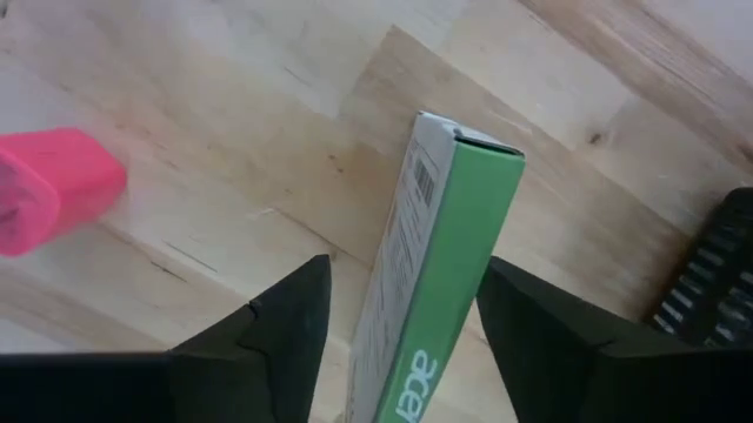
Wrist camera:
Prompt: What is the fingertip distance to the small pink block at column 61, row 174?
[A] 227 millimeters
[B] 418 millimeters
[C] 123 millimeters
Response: C

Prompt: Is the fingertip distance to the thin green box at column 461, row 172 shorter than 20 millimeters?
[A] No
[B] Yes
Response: A

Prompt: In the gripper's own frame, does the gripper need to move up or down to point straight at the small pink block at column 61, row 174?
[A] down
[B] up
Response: B

